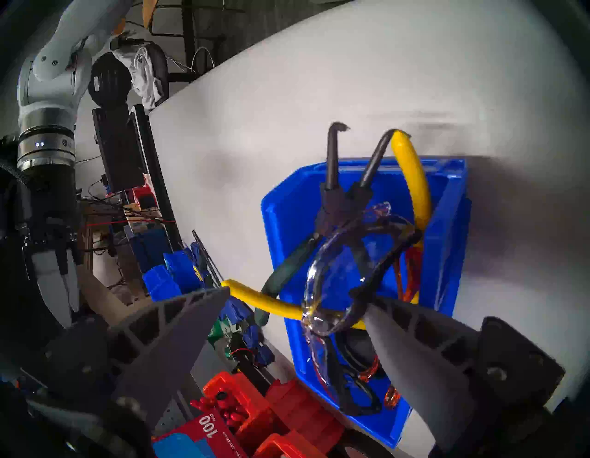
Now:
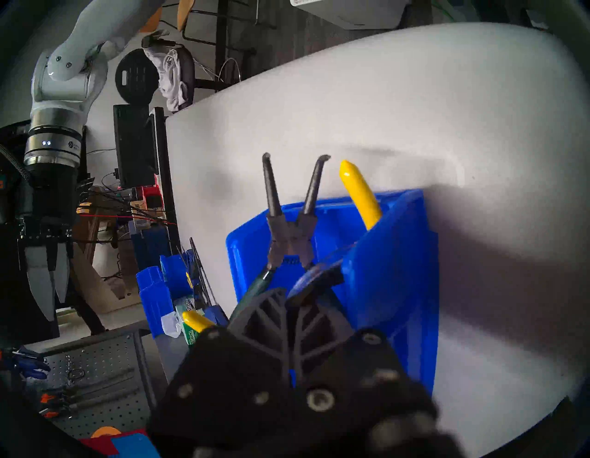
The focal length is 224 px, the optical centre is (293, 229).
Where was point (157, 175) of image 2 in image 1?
[146, 174]
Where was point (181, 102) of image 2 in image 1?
[157, 98]
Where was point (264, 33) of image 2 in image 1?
[233, 18]
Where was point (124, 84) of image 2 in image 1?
[97, 90]
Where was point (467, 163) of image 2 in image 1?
[485, 98]
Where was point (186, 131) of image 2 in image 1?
[175, 118]
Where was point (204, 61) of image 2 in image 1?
[174, 54]
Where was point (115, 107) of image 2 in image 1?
[94, 111]
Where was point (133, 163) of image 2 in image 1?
[120, 165]
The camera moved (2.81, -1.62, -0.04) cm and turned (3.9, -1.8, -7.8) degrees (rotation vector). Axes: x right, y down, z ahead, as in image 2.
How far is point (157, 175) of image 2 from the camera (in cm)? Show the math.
Match in image 1: (146, 174)
Lens distortion: too large to triangulate
Depth: about 86.6 cm
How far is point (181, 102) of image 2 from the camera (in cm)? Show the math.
Match in image 1: (157, 98)
Lens distortion: too large to triangulate
Depth: about 134.7 cm
